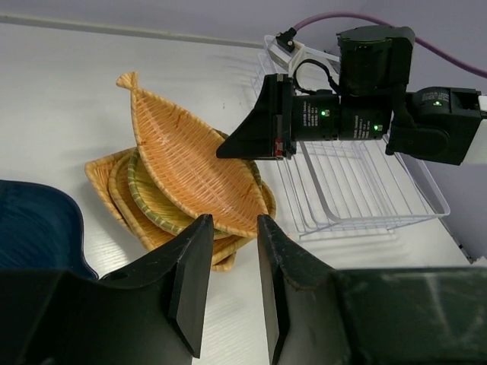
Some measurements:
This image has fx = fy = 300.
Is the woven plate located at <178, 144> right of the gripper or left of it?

Left, no doubt.

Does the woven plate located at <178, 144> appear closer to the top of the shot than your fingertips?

Yes.

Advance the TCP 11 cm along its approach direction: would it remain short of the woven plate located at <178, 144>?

Yes.

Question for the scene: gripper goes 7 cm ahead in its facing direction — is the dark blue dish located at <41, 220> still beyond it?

Yes.

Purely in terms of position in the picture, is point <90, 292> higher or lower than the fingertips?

Point <90, 292> is lower in the picture.

